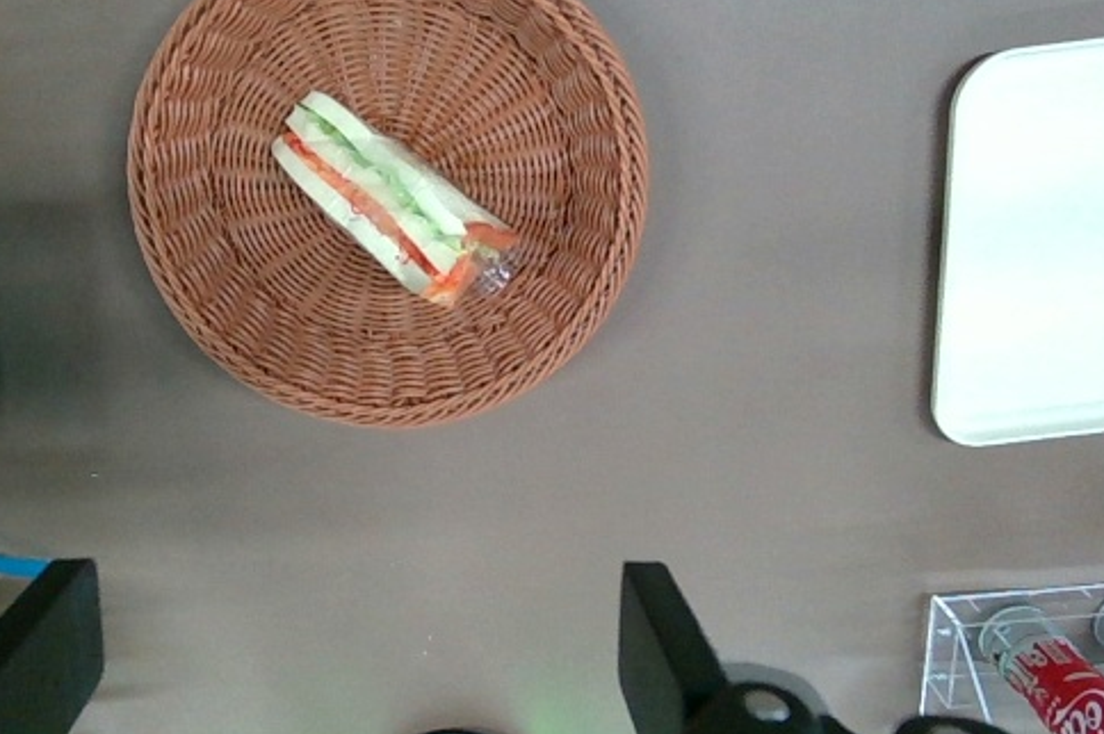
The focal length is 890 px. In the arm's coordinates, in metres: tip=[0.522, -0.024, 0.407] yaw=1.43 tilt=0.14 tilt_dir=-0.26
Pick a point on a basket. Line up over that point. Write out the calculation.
Basket: pixel (238, 33)
Going straight down, the gripper lands at: (414, 220)
Error right in the picture ≈ -0.100 m
Error up in the picture ≈ 0.090 m
Picture right, in the arm's axes = (cos(yaw), sin(yaw)) = (cos(1.43), sin(1.43)) = (0.140, 0.990)
Picture up, in the arm's axes = (-sin(yaw), cos(yaw)) = (-0.990, 0.140)
Move = error right · picture right + error up · picture up = -0.100 · (0.140, 0.990) + 0.090 · (-0.990, 0.140) = (-0.103, -0.086) m
Target = tip + move = (0.522, -0.024) + (-0.103, -0.086) = (0.419, -0.110) m
Length of the move = √((-0.103)² + (-0.086)²) = 0.134 m
Lined up to begin with (within 0.02 m)? 0.134 ≥ 0.02, so no
